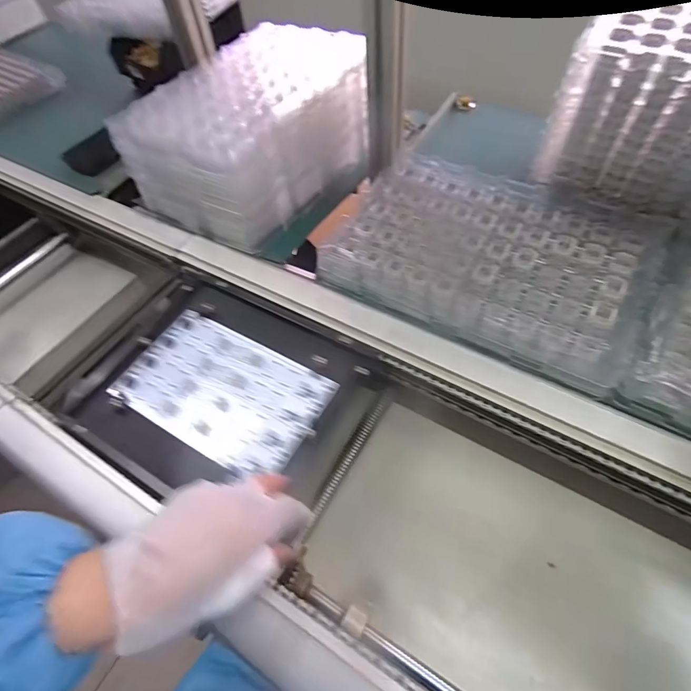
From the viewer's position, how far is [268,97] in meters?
0.547

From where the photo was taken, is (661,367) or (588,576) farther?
(588,576)

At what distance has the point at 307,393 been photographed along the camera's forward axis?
1.429 ft

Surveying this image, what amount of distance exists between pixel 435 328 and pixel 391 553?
24.6 cm

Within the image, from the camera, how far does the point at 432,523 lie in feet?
1.456

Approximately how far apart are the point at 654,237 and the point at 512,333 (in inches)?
7.55

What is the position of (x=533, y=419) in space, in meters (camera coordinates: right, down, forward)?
(0.184, 0.072, 0.405)

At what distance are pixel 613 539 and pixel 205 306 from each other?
52.7 cm

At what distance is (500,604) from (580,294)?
1.045 ft

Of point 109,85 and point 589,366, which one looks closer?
point 589,366

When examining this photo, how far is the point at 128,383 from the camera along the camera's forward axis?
458 mm

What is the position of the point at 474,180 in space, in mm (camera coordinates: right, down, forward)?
(162, -207, 519)

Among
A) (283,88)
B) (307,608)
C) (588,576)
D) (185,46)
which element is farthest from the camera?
(185,46)

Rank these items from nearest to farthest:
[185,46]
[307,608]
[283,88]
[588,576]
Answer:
[307,608] < [588,576] < [283,88] < [185,46]

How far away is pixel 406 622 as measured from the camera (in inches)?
15.76

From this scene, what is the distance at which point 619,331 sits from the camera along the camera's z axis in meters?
0.392

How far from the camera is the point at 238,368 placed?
0.462 meters

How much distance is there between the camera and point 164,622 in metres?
0.246

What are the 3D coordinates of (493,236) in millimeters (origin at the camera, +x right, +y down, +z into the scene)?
(167, -123, 467)

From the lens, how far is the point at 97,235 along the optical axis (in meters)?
0.684

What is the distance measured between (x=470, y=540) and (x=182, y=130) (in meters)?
0.575

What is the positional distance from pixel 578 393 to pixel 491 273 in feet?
0.486
